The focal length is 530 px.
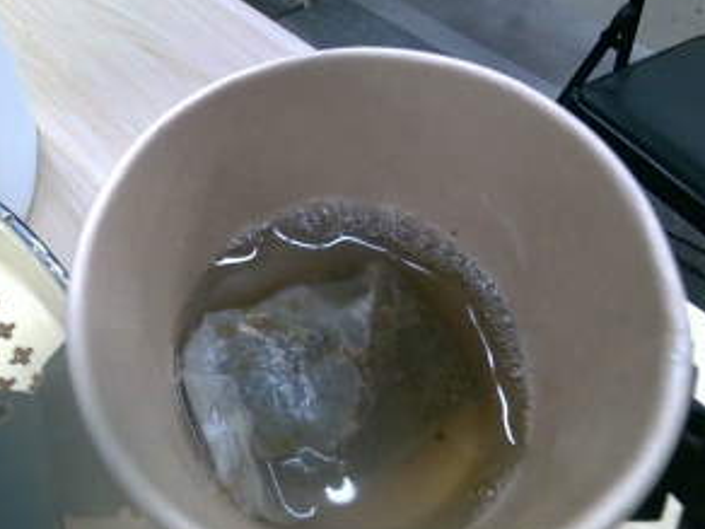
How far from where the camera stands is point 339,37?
5.290 ft

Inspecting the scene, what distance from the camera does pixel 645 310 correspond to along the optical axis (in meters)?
0.079

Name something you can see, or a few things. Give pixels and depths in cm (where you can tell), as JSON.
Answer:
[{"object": "cup", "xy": [556, 223], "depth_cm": 9.6}, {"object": "soaked tea bag", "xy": [290, 373]}]

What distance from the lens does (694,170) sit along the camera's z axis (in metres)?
0.790

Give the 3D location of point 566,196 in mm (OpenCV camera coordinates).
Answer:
(36, -11, 93)

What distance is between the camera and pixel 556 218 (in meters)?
0.096

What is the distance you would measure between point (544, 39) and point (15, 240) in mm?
1873

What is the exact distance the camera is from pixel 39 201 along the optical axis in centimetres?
32.8

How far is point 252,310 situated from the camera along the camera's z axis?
127 mm

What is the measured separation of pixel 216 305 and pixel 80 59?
39.6 cm

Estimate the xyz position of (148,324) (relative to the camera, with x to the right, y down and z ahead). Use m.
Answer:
(-0.036, 0.011, 0.090)

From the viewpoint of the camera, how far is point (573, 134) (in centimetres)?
8.7

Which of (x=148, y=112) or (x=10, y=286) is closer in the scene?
(x=10, y=286)

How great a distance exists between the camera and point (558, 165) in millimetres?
92

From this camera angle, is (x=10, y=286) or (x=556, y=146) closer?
(x=556, y=146)

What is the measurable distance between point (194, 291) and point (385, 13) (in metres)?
1.820

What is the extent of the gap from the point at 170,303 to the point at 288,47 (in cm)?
40.9

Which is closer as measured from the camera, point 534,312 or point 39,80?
point 534,312
